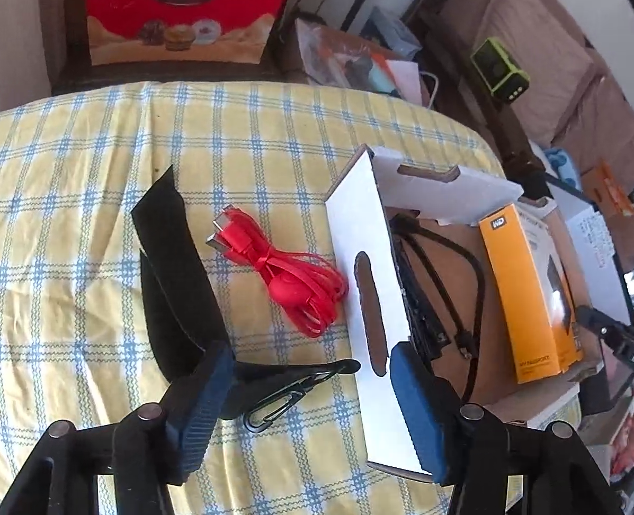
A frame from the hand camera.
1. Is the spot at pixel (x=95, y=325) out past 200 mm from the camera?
no
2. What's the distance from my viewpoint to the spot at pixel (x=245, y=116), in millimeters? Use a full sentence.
Measured from the camera, the spot at pixel (x=245, y=116) is 236 mm away.
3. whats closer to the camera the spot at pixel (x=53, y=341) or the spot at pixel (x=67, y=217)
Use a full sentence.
In the comparison between the spot at pixel (x=53, y=341) and the spot at pixel (x=67, y=217), the closer to the camera is the spot at pixel (x=53, y=341).
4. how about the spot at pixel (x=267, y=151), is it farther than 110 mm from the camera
yes
